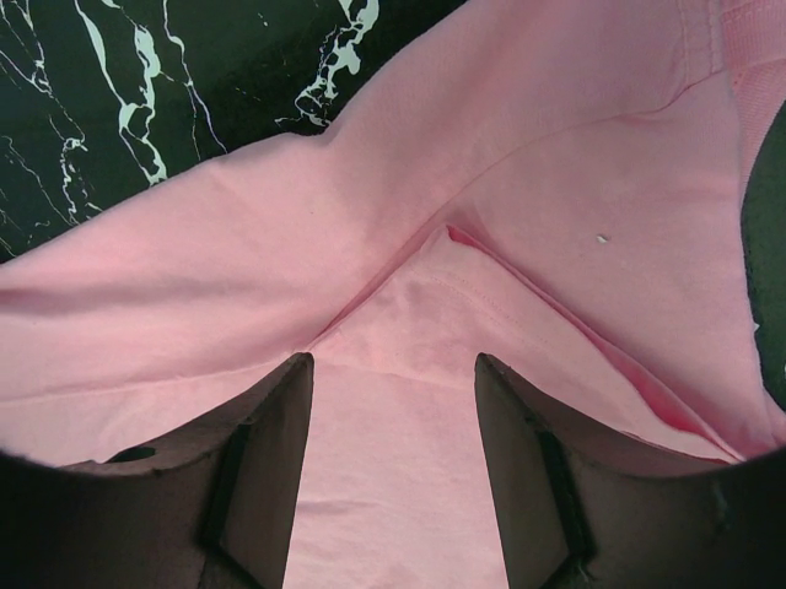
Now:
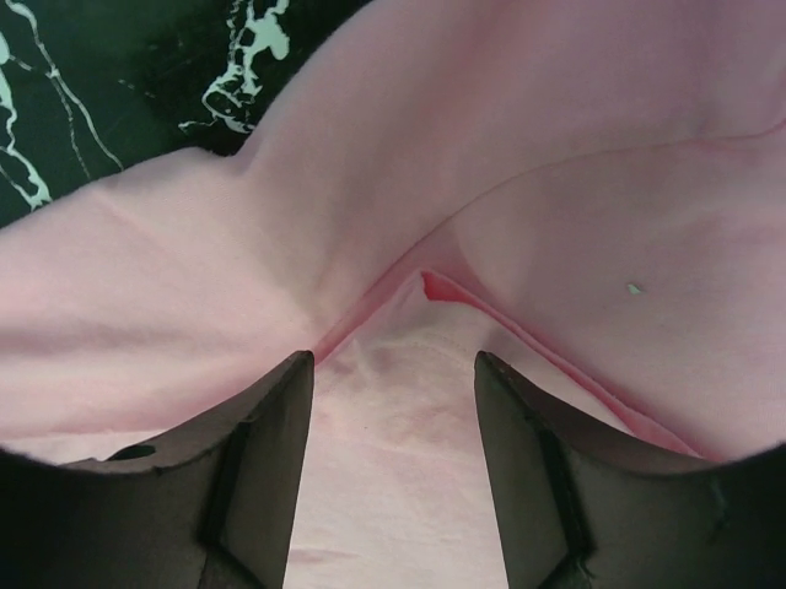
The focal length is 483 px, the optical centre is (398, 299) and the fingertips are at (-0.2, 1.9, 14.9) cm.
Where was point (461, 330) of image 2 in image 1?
[474, 273]
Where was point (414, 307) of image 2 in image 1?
[440, 252]
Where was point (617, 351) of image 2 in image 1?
[591, 290]
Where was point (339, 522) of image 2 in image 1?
[364, 467]
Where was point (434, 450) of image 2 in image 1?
[449, 378]
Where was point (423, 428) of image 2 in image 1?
[441, 357]
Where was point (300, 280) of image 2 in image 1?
[355, 234]
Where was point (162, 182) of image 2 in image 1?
[263, 156]
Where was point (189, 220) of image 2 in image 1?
[279, 185]
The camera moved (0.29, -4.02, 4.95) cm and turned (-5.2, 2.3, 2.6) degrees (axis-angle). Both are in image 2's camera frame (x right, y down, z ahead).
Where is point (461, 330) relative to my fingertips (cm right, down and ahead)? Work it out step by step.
Match in image 1: (474, 273)
Lens distortion: small
Corrected for the turn = (474, 273) rotated by (5.2, -2.3, -2.6) degrees = (453, 226)
Shift in y = 226 - 330 = -104 px
Pixels from centre = 226 - 299 = -73 px
Depth = (focal length * move down - pixels from centre * move ahead) / shift = (483 * (-4.02) - (-73) * 4.95) / (-104) = (-1941.66 - (-361.35)) / (-104) = -1580.31 / (-104) = 15.2 cm
Right of the camera = (x - centre x) * depth / focal length = (461 - 398) * 15.2 / 483 = 2.0 cm
Down from the camera = (y - centre y) * depth / focal length = (330 - 299) * 15.2 / 483 = 1.0 cm
From the fingertips = (right, down, depth) - fingertips = (2.0, 1.0, 15.2) - (-0.2, 1.9, 14.9) = (2.2, -0.9, 0.3) cm
Would the fingertips close on that exact spot? maybe
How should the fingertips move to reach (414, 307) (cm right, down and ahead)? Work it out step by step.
Match in image 1: (440, 252)
Lens distortion: small
Corrected for the turn = (440, 252) rotated by (5.2, -2.3, -2.6) degrees = (418, 206)
Shift in y = 206 - 307 = -101 px
Pixels from centre = 206 - 299 = -93 px
Depth = (focal length * move down - pixels from centre * move ahead) / shift = (483 * (-4.02) - (-93) * 4.95) / (-101) = (-1941.66 - (-460.35)) / (-101) = -1481.31 / (-101) = 14.7 cm
Right of the camera = (x - centre x) * depth / focal length = (414 - 398) * 14.7 / 483 = 0.5 cm
Down from the camera = (y - centre y) * depth / focal length = (307 - 299) * 14.7 / 483 = 0.2 cm
From the fingertips = (right, down, depth) - fingertips = (0.5, 0.2, 14.7) - (-0.2, 1.9, 14.9) = (0.7, -1.7, -0.2) cm
Would the fingertips close on that exact spot? maybe
